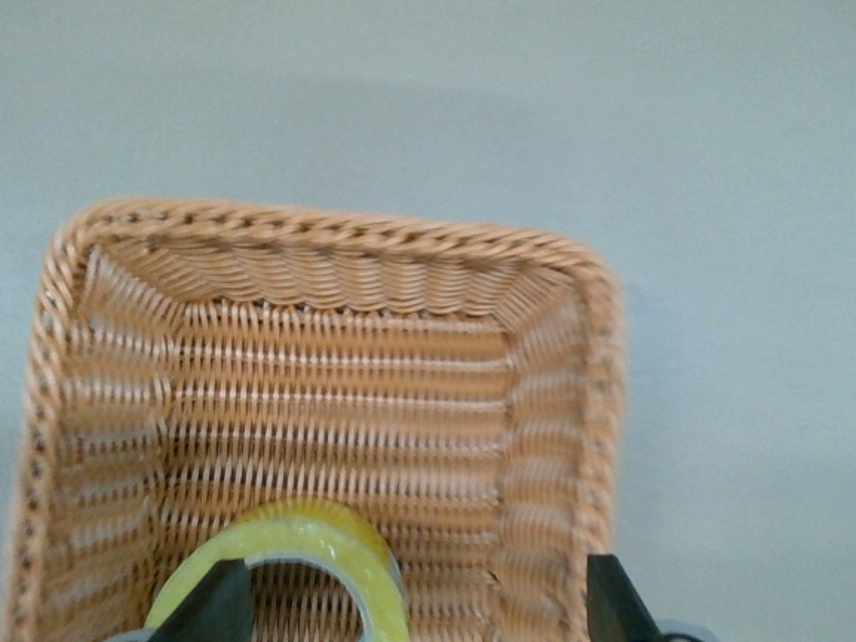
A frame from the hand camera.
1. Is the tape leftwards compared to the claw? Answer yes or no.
yes
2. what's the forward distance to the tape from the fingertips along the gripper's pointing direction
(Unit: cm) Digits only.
6.7
